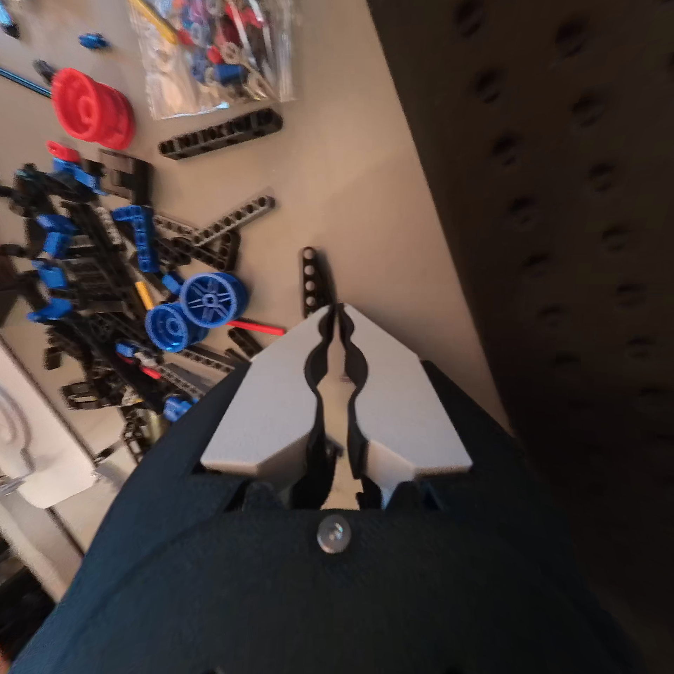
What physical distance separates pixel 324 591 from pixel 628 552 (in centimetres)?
18.3

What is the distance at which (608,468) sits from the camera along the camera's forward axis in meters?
0.13

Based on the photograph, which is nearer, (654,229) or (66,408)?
(654,229)

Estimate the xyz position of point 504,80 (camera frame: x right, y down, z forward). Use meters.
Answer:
(0.057, -0.087, 0.096)

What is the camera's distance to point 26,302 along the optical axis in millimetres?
223

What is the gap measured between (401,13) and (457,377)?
15.3cm

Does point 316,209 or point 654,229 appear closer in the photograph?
point 654,229

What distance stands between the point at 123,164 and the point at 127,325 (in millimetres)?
102

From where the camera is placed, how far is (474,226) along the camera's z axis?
11.5 centimetres

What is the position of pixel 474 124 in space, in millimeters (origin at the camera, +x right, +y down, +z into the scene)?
(50, -77, 103)

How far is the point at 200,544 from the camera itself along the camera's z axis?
4.8 cm

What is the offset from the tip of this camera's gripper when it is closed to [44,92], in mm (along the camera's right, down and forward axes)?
(-173, -129, 15)

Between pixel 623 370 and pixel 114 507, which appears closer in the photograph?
pixel 114 507

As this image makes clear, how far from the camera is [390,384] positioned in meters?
0.09

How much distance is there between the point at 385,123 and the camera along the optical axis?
127mm

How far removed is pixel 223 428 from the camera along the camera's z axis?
0.07m

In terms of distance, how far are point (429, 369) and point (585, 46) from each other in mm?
112

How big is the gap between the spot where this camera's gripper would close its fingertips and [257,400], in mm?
82

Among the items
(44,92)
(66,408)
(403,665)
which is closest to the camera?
(403,665)

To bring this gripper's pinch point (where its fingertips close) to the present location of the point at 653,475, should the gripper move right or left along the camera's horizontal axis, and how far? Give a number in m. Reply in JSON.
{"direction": "right", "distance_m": 0.136}

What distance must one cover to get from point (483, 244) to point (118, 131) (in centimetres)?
20.2

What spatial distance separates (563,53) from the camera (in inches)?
3.55

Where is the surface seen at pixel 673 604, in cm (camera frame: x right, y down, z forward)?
(16.4, 13.1, 13.8)

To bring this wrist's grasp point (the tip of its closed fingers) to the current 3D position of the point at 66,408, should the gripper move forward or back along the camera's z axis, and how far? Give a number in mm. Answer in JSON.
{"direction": "forward", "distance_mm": 118}

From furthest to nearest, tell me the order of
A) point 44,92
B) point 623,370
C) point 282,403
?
point 44,92
point 623,370
point 282,403

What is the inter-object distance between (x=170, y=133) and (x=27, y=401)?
30.0cm

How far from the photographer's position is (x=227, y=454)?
0.07 m
